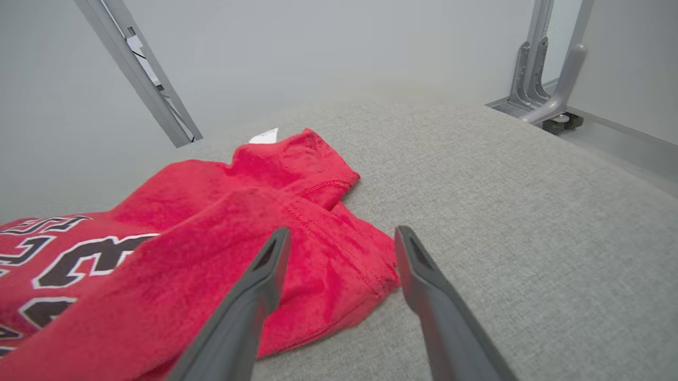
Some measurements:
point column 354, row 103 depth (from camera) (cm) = 34
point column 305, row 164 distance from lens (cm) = 21
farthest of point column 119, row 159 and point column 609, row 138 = point column 609, row 138
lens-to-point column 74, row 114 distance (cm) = 51
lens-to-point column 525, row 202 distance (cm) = 17
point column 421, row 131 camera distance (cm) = 25
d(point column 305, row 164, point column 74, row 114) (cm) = 60
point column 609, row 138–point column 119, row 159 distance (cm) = 128
